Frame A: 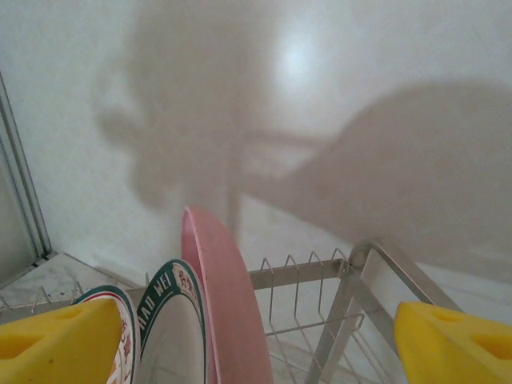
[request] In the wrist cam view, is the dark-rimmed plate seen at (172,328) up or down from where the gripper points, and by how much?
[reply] Down by 5 inches
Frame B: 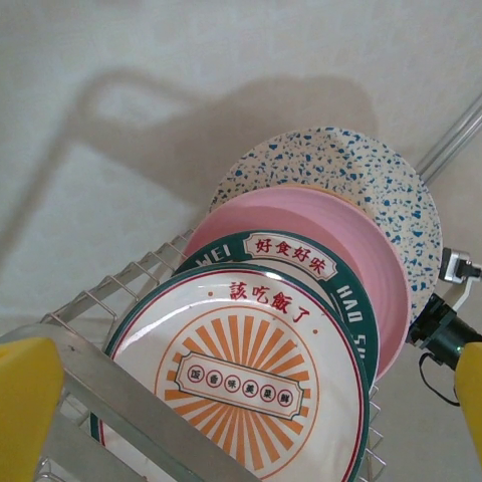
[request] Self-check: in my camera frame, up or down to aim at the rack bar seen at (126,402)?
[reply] Down
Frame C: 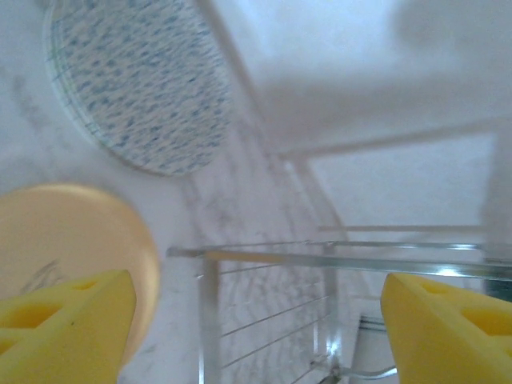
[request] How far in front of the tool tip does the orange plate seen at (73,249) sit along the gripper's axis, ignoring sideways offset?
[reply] 6 inches
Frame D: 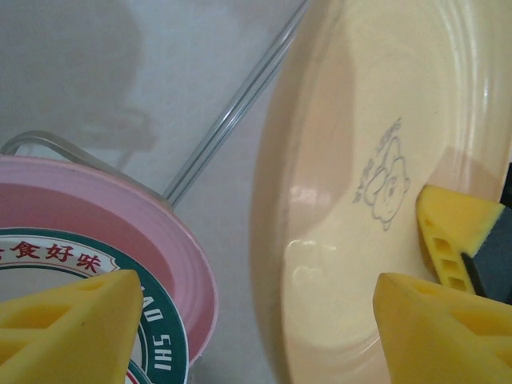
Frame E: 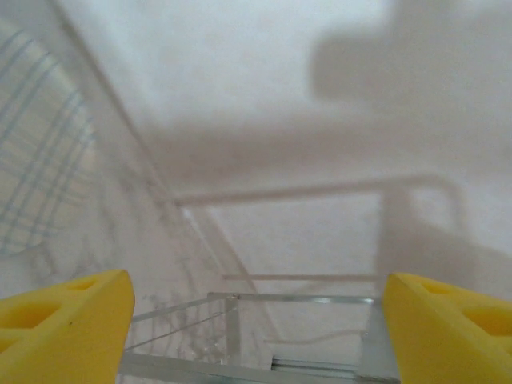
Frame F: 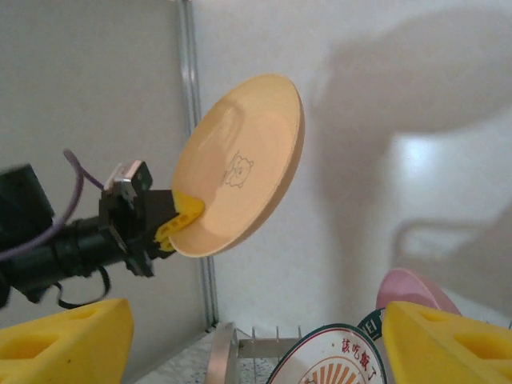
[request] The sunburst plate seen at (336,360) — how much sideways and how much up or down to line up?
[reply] Right by 3 inches; down by 8 inches
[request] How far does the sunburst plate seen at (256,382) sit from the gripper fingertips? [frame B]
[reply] 7 inches
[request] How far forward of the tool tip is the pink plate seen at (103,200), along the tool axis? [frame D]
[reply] 3 inches
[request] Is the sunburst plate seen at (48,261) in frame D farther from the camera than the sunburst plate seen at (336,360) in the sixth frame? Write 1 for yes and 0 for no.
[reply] 0
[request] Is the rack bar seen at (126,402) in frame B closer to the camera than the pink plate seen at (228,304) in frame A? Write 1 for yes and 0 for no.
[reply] 0
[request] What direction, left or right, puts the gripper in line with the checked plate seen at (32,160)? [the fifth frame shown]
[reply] Left
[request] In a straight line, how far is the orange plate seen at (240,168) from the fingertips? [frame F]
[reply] 10 inches
